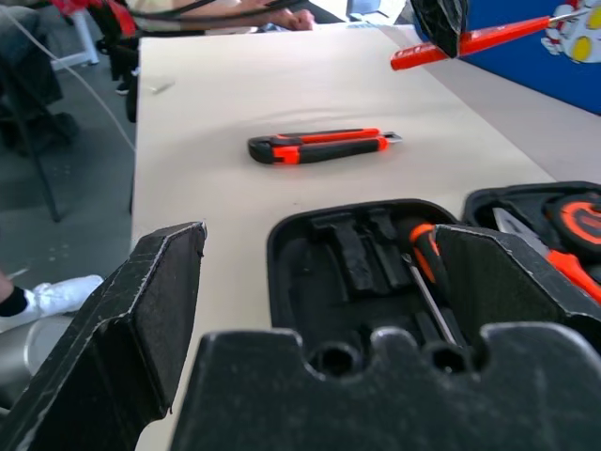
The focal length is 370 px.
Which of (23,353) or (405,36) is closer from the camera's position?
(23,353)

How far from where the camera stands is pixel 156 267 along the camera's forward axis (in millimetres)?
67

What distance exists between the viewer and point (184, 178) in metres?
0.33

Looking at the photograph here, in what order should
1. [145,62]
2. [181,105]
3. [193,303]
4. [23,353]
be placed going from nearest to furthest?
[193,303]
[23,353]
[181,105]
[145,62]

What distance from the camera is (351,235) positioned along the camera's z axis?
0.26 m

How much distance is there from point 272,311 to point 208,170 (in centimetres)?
17.8

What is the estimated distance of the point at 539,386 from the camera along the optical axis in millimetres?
43

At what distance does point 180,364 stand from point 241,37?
62.1 cm

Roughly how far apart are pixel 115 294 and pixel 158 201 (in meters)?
0.27

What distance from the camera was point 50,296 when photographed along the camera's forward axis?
1.00 m

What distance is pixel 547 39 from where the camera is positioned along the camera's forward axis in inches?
18.20

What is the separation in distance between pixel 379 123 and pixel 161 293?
0.38m

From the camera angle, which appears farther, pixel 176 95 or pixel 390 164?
pixel 176 95

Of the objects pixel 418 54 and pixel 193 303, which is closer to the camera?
pixel 193 303

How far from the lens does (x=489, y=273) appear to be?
0.08 m

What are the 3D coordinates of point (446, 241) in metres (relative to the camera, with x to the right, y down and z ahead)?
(0.038, 0.005, 0.097)

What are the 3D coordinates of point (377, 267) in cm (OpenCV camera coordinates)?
(5.3, 3.0, 25.3)

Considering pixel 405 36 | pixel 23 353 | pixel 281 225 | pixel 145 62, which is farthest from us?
pixel 405 36

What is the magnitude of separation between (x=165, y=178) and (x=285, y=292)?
0.18m

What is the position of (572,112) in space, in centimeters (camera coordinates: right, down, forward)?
(33.5, -13.6, 45.7)

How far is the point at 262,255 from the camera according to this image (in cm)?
27.5

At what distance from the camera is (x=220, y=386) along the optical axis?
0.04 m

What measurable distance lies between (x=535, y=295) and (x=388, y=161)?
12.36 inches
